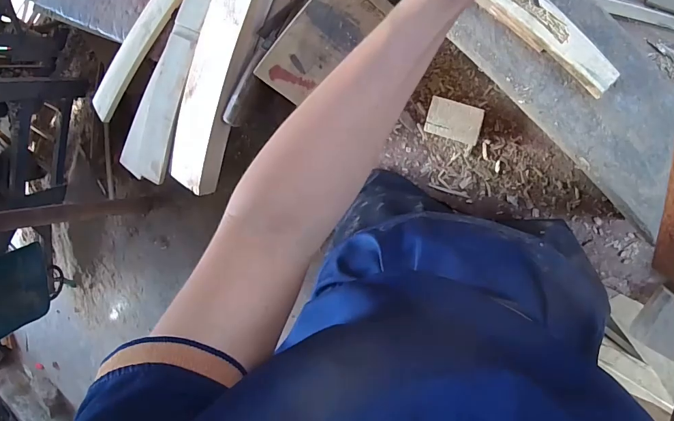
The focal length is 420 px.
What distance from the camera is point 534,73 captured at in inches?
15.41

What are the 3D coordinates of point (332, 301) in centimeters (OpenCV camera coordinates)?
(-0.5, 6.9, 31.6)

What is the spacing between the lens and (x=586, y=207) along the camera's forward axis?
0.523 m

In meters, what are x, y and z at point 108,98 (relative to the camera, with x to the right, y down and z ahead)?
(-0.493, -0.221, 0.759)

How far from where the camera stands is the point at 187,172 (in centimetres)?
69.3

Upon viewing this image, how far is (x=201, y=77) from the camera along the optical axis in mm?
636

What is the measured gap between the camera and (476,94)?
54.6 cm

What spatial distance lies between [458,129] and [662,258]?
355mm

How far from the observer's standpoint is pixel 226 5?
22.85 inches

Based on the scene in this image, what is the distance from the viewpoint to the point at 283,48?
0.564 m

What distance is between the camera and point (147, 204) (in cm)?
159.5

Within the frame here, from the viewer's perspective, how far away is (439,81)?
557 mm

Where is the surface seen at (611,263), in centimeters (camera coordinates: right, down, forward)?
(40.7, 8.3, 52.8)
